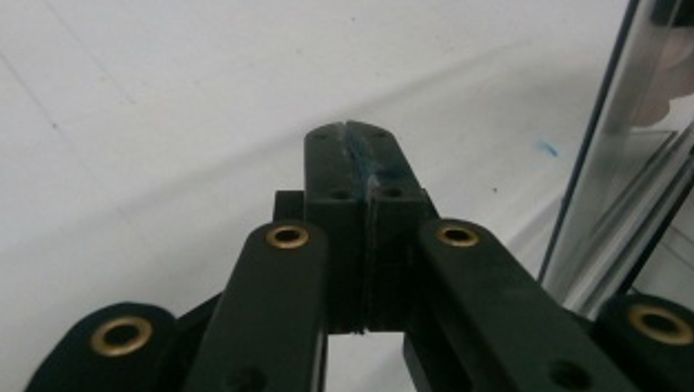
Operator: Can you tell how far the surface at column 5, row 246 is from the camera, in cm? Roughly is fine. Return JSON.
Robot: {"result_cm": 14}
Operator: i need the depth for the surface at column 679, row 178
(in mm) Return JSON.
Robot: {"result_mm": 195}
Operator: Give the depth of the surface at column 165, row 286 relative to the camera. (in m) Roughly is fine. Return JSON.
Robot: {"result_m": 0.15}
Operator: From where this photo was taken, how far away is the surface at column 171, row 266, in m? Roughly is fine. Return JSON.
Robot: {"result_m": 0.15}
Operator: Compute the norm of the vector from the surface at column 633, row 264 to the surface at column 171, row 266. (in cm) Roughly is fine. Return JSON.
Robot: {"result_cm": 15}
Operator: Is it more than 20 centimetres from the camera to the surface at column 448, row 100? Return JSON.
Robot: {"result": true}
